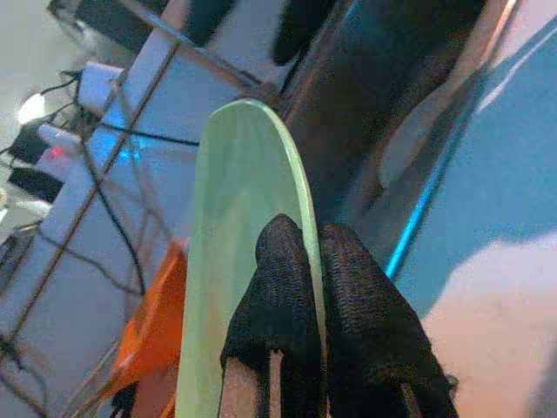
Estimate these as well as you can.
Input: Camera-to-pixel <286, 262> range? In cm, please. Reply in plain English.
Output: It's about 7.2 cm away.
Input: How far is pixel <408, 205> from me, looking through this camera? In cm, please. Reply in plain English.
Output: Looks like 17.1 cm.
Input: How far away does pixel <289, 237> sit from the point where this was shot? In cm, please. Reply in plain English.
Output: It's roughly 8.0 cm from the lens.
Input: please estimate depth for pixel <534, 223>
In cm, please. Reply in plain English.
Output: That's 11.8 cm.
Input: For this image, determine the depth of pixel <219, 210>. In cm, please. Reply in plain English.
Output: Looks like 21.3 cm.
